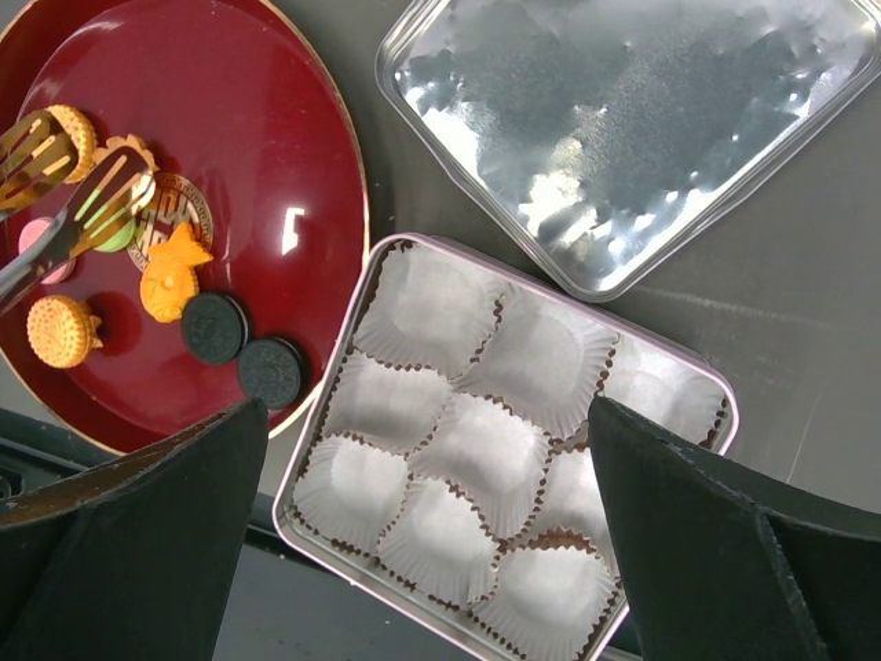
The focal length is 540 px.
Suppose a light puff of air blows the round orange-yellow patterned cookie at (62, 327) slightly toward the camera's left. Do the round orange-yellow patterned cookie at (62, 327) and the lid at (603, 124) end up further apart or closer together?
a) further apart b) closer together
a

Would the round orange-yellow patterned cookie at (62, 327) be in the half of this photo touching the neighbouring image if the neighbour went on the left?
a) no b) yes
b

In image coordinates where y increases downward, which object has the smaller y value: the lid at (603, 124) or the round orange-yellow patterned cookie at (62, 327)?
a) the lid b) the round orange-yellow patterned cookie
a

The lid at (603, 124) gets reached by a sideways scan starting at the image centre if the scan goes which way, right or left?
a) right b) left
a

